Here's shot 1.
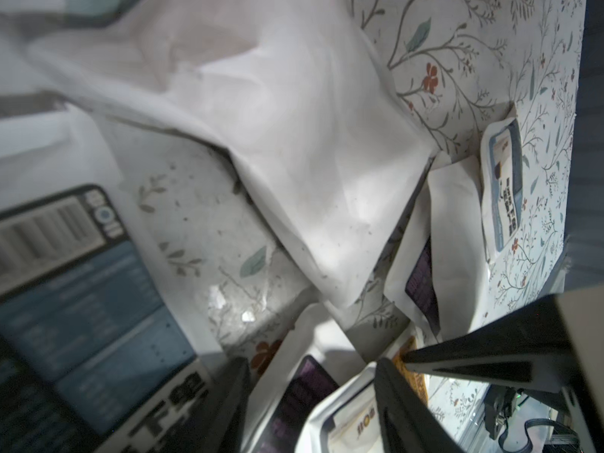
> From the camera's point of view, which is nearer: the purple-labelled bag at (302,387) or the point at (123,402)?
The point at (123,402).
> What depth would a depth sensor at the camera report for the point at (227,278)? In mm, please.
90 millimeters.
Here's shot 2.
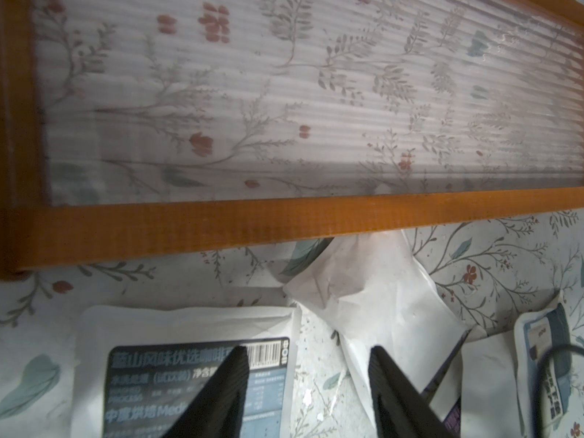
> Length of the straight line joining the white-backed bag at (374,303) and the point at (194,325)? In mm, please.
98 millimeters.
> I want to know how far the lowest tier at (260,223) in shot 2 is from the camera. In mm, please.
114 millimeters.
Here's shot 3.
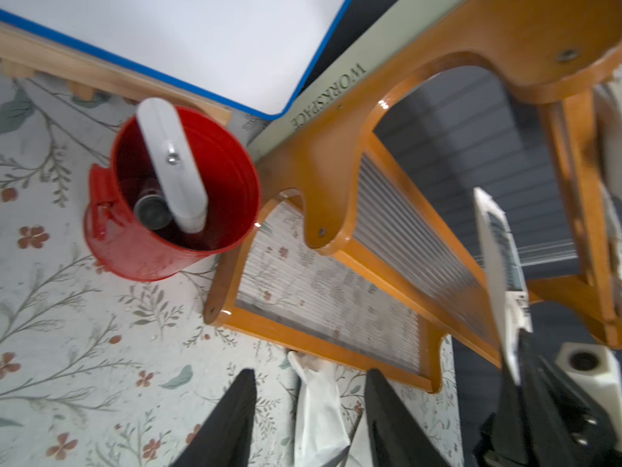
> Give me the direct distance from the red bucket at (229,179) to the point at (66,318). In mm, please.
153 millimeters.
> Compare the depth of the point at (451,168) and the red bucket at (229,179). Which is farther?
The point at (451,168).
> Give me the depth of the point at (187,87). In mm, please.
210 millimeters.
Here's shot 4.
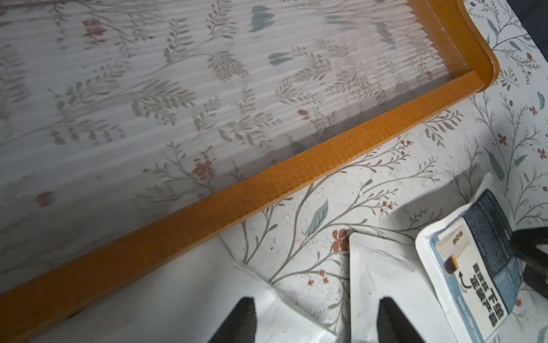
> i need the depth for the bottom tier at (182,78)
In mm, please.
197 millimeters.
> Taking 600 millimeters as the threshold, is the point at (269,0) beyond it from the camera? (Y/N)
N.
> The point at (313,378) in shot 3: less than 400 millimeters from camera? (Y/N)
Y.
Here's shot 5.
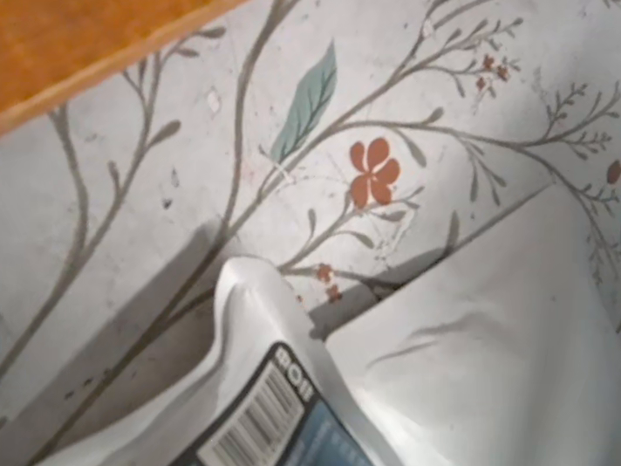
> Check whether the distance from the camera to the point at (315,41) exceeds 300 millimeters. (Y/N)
N.
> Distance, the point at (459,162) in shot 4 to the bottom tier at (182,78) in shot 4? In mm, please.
251 millimeters.
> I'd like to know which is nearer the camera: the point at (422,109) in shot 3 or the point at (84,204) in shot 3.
The point at (84,204) in shot 3.
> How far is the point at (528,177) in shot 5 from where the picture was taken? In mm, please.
168 millimeters.
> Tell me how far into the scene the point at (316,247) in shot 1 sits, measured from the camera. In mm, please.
90 millimeters.
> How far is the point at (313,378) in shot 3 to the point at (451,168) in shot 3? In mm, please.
473 millimeters.
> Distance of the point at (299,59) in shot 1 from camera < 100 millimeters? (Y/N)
Y.
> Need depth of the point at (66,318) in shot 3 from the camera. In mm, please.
190 millimeters.
